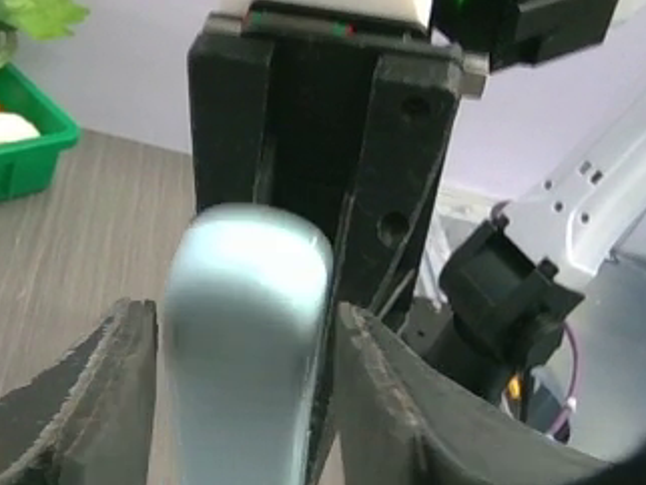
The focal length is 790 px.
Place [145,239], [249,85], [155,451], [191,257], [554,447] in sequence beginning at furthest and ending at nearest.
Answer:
[145,239], [155,451], [249,85], [191,257], [554,447]

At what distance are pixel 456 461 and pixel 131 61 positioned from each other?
71.8cm

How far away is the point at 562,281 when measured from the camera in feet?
1.715

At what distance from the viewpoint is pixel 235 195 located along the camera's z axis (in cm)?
21.9

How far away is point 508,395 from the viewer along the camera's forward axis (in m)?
0.647

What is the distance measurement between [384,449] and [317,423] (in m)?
0.122

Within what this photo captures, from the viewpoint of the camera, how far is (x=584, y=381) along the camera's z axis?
0.707 m

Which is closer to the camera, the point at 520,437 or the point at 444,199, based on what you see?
the point at 520,437

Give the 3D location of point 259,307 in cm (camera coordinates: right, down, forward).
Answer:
(-1.2, 1.3, 15.2)

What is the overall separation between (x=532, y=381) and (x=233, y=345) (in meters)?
0.530

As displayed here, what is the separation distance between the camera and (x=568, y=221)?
0.514 m

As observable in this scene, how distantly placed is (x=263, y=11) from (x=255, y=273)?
9.8 centimetres

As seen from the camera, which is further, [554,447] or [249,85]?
[249,85]

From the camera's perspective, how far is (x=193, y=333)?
15.9 cm

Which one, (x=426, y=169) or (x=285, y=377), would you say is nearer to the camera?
(x=285, y=377)

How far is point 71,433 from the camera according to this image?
0.272 feet

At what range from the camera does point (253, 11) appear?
21.6 centimetres

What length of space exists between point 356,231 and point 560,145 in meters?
0.704

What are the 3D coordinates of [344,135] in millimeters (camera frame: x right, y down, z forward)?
(6, -31, 226)

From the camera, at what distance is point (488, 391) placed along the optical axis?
1.926ft

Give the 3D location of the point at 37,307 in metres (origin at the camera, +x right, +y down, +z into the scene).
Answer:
(-0.202, 0.046, 0.544)

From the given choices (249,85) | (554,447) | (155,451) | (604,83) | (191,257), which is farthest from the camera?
(604,83)

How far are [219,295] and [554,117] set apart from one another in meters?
0.753
